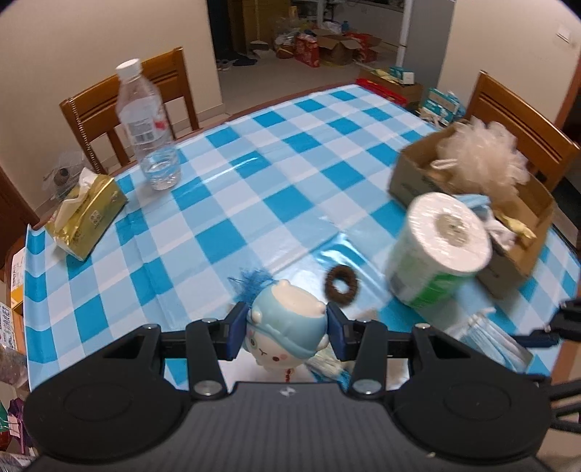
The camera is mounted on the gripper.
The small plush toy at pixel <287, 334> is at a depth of 5.0 inches.
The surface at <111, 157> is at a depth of 65.6 inches.
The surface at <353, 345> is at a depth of 4.0 inches.
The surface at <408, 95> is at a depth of 60.8 inches.
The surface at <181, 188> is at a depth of 16.5 inches.
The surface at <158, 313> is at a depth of 11.8 inches.
